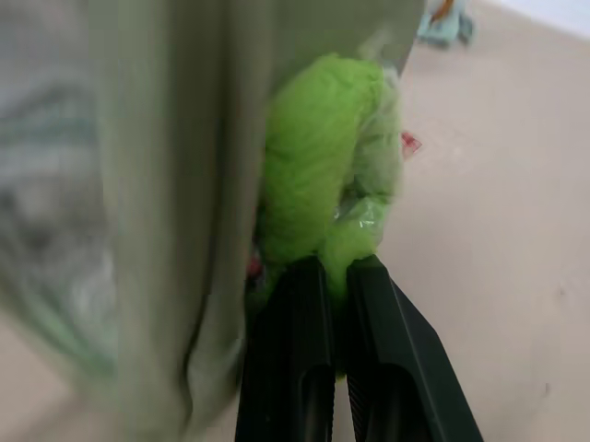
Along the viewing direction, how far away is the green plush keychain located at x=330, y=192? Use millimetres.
about 79 mm
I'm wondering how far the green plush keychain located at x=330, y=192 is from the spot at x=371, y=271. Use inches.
about 0.7 in
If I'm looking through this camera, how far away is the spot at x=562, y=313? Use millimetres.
about 174 mm
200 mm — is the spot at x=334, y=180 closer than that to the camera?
yes
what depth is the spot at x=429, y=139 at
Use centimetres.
about 24.9 cm
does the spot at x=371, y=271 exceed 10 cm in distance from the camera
no
